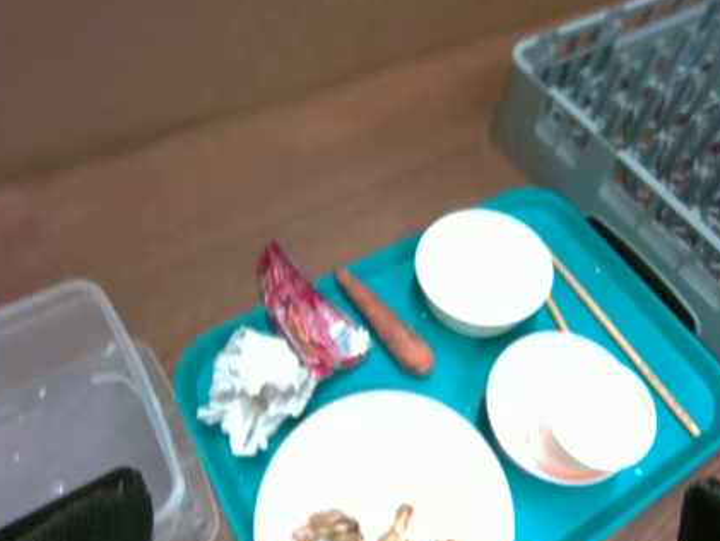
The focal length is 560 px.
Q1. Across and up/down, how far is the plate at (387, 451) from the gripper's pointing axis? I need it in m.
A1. left by 0.024 m; down by 0.225 m

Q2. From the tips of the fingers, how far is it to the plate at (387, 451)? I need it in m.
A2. 0.351 m

